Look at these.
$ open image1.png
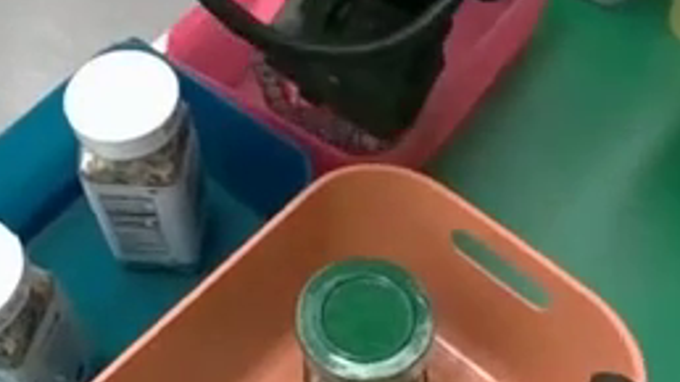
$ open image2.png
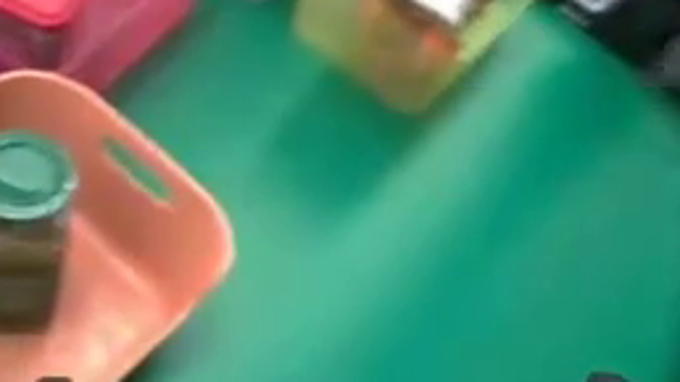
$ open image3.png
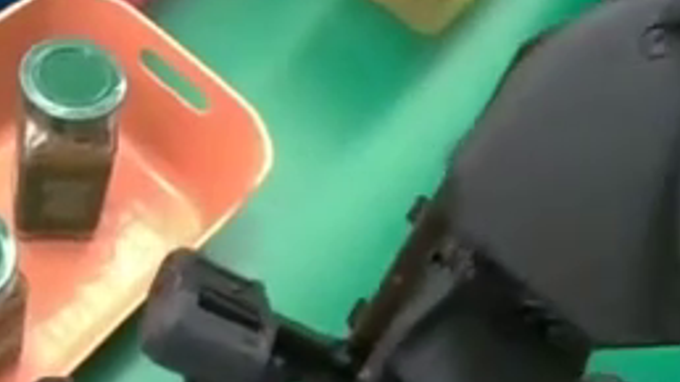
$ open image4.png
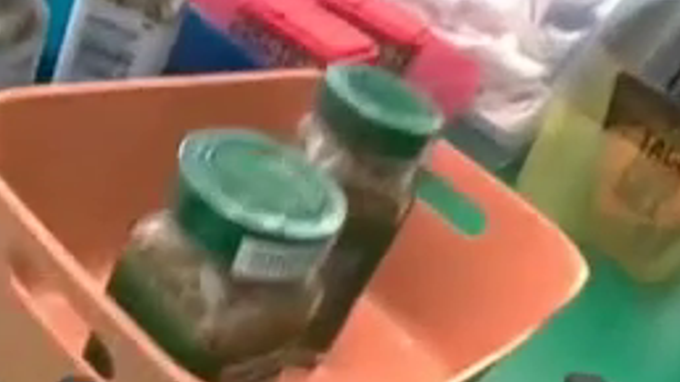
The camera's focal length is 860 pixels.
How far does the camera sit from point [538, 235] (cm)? ~34.6 centimetres
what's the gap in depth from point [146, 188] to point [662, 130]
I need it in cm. ~21.3 centimetres
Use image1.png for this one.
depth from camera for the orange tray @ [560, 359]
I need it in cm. ~34.4 centimetres
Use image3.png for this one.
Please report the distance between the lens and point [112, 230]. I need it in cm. ~44.8 centimetres
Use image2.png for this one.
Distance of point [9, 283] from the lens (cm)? ~36.3 centimetres
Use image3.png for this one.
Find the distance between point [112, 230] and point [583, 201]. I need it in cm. ~32.3 centimetres
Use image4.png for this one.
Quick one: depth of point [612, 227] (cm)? ~55.0 centimetres
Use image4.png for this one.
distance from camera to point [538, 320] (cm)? ~32.3 centimetres
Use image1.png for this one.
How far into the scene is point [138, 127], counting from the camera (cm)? ~32.7 centimetres
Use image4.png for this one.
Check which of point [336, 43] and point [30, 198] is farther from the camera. Point [336, 43]
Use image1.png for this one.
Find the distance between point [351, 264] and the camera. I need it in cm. ~28.7 centimetres
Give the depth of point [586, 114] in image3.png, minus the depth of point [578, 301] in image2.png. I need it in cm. -39.1 centimetres
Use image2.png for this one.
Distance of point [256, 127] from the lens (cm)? ~55.0 centimetres
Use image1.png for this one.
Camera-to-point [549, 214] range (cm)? ~43.5 centimetres
